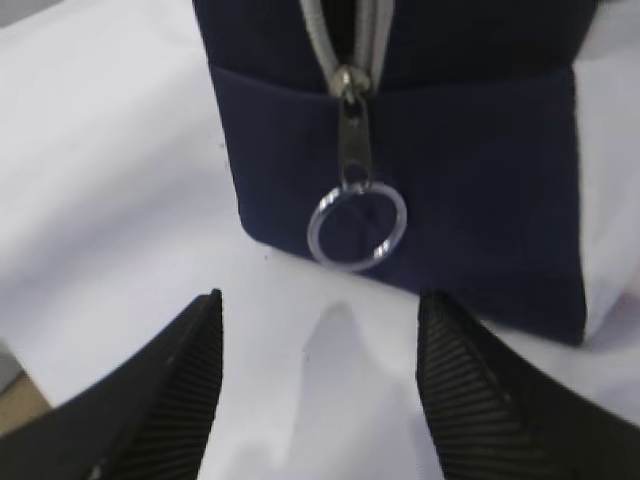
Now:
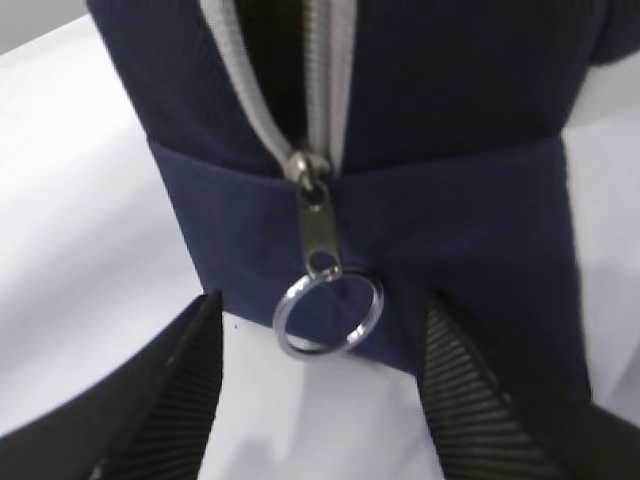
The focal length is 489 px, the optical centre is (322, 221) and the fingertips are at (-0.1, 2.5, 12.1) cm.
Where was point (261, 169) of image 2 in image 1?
[309, 86]
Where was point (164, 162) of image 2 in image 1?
[220, 82]
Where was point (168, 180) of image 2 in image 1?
[222, 100]
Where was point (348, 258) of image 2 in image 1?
[378, 174]
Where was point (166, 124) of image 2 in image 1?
[228, 44]
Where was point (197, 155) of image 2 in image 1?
[252, 74]
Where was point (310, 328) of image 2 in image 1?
[338, 246]
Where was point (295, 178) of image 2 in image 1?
[339, 92]
